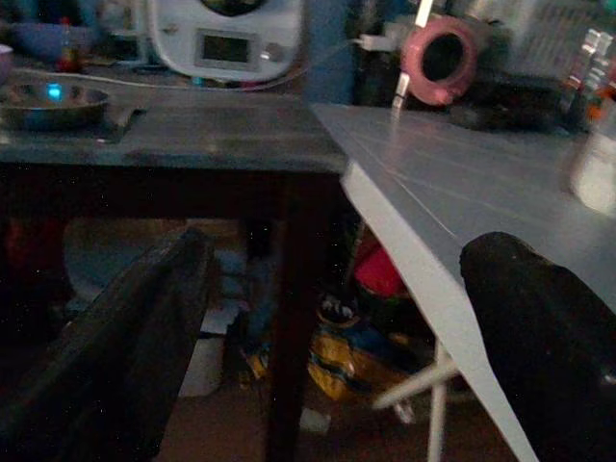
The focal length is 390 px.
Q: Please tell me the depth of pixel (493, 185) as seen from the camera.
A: 0.427 m.
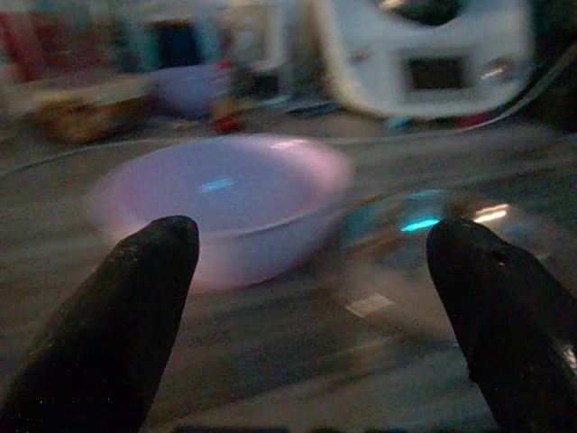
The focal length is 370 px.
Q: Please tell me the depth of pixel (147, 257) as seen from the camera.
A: 0.074 m.
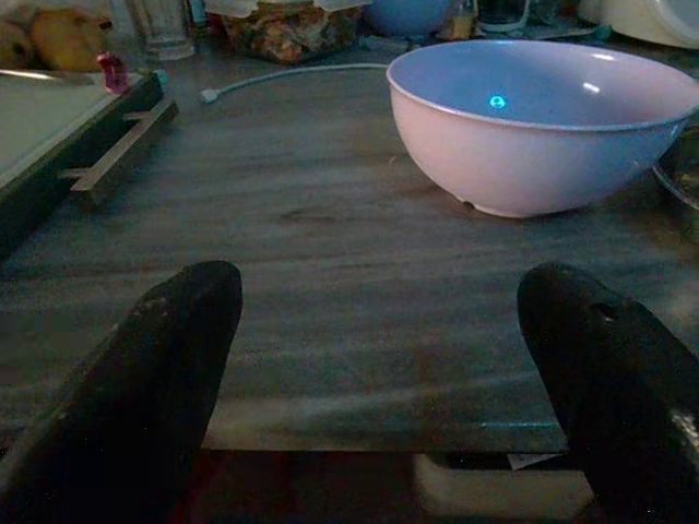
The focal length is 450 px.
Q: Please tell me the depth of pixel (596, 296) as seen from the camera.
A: 0.078 m.
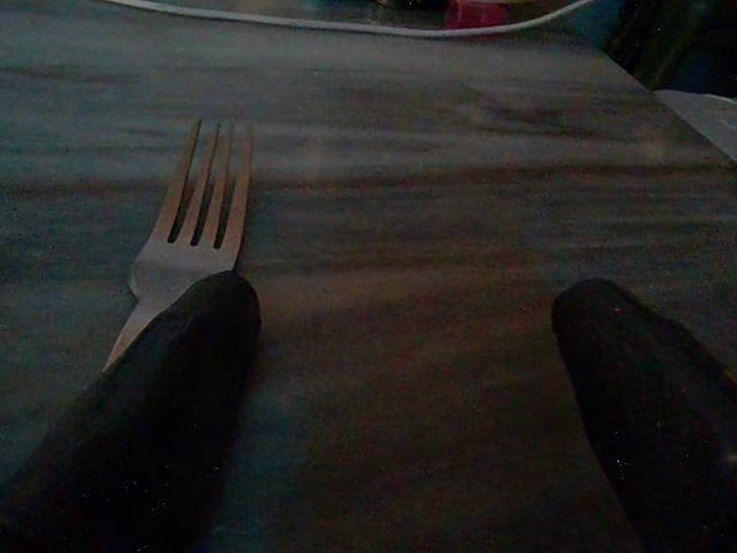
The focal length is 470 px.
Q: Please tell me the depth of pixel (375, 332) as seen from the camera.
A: 0.111 m.
